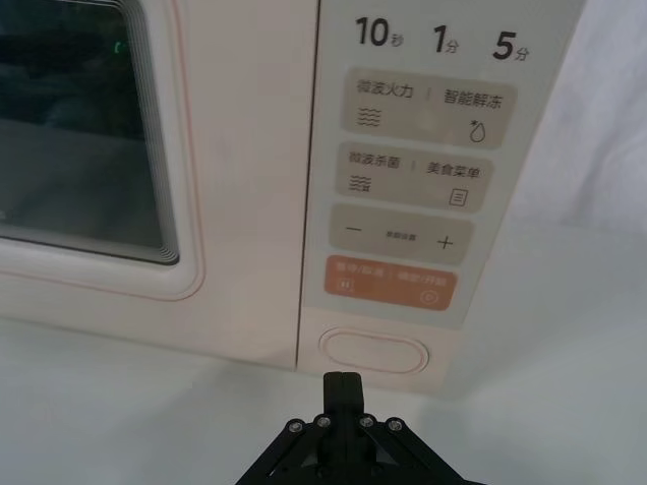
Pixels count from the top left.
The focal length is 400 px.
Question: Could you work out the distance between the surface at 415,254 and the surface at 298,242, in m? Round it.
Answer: 0.05 m

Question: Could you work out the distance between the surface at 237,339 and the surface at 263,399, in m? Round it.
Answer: 0.04 m

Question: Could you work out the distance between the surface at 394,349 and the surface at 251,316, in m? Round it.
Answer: 0.08 m

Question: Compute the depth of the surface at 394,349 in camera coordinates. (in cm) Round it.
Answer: 21 cm

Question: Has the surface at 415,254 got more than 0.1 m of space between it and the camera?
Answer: yep

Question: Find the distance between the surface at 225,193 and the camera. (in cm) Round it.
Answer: 17 cm

